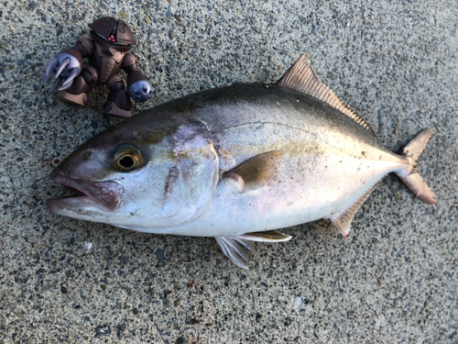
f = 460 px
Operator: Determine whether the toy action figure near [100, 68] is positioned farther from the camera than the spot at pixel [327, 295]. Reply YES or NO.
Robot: NO
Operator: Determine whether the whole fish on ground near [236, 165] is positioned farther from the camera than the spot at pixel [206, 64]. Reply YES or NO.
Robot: NO
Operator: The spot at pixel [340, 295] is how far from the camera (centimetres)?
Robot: Maybe 68.1 cm.
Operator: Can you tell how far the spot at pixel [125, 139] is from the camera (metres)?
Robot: Its depth is about 0.486 m.
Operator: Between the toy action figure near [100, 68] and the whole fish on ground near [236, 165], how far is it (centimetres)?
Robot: Estimated: 19.7 cm.
